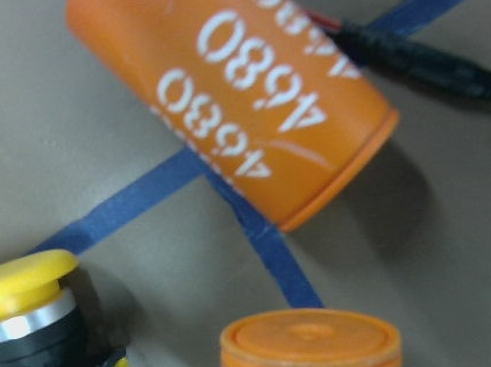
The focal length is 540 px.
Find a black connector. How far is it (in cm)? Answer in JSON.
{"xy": [382, 49], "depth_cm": 16.7}
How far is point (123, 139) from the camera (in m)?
0.173
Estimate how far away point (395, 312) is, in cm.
18.7
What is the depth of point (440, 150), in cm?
17.7
